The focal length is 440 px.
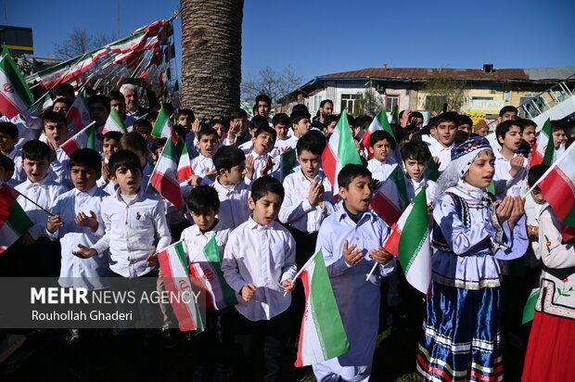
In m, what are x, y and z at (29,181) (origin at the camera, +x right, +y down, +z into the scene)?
(-2.41, -0.09, 4.05)

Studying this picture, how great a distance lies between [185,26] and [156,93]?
114 inches

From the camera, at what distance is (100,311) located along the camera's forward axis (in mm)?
3857

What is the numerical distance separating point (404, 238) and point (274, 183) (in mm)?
1023

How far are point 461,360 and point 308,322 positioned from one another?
45.7 inches

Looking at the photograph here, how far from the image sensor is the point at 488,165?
119 inches

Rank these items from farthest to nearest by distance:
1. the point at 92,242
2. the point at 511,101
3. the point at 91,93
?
the point at 511,101 → the point at 91,93 → the point at 92,242

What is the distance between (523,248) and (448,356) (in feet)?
3.02

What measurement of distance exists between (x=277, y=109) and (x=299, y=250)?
36564 millimetres

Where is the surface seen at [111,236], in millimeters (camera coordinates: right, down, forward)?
(-1463, 382, 3621)

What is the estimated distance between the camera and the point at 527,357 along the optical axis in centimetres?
303

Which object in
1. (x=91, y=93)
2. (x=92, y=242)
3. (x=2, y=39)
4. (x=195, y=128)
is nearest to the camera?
(x=92, y=242)

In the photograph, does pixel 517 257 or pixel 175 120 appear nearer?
pixel 517 257

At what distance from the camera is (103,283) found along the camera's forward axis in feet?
12.3

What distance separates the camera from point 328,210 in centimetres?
411

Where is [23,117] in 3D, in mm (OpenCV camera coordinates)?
(-3516, -982, 5797)

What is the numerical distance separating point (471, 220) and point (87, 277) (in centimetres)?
311

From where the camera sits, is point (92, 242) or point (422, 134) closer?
point (92, 242)

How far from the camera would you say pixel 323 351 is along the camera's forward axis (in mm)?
2703

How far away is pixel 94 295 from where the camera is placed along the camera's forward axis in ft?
12.4

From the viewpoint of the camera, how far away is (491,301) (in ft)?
9.86

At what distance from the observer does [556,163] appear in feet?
8.82

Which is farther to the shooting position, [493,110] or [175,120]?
[493,110]
